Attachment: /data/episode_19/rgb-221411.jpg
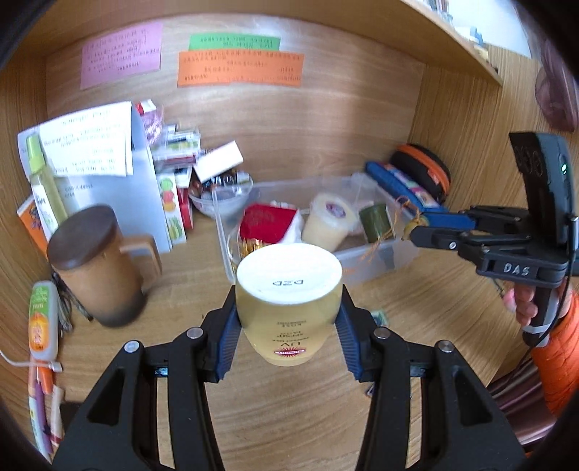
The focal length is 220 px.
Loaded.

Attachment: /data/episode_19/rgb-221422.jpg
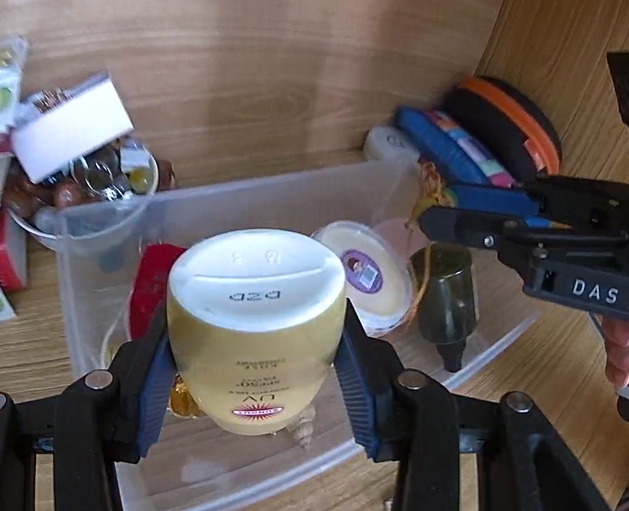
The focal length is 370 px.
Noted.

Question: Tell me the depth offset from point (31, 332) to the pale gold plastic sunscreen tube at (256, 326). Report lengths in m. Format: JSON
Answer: {"result_m": -0.093}

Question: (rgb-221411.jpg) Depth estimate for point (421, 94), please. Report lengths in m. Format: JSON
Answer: {"result_m": 0.391}

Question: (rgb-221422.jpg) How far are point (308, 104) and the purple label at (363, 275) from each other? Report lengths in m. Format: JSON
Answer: {"result_m": 0.208}

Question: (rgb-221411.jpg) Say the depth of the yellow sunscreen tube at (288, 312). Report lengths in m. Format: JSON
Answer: {"result_m": 0.086}

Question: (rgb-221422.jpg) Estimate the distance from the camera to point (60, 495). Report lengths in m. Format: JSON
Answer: {"result_m": 0.040}

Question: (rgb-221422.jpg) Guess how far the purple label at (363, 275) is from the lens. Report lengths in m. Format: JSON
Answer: {"result_m": 0.201}

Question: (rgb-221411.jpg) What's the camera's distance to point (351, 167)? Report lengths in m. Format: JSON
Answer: {"result_m": 0.486}

